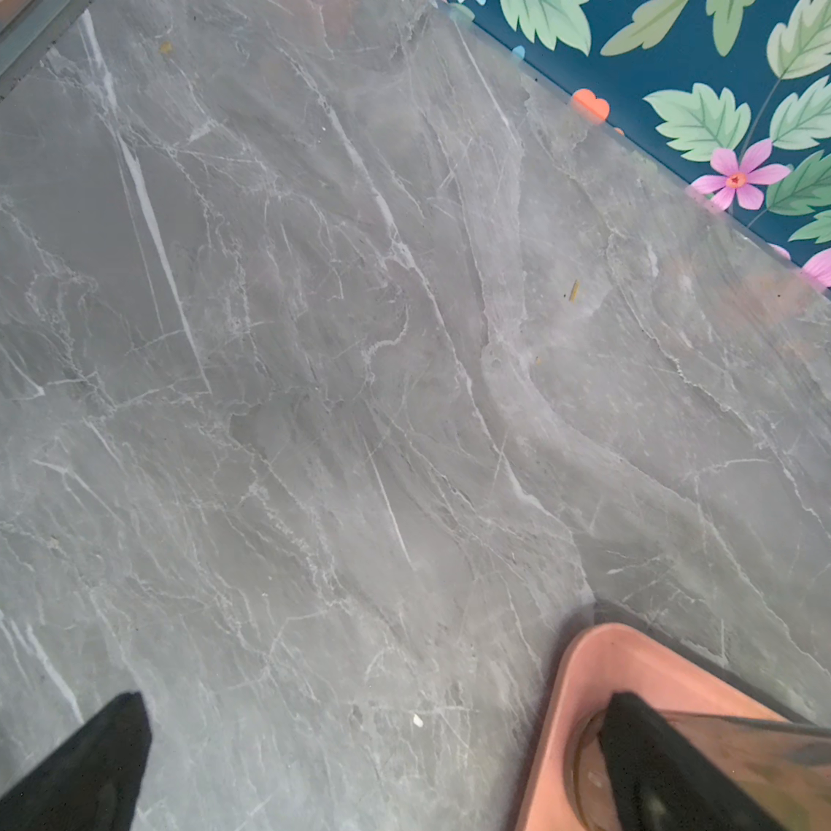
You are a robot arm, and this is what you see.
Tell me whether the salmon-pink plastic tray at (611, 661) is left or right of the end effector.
right
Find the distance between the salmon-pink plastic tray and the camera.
approx. 26.3 centimetres
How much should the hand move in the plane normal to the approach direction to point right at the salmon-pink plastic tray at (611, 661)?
right 12.0 centimetres / down 13.0 centimetres
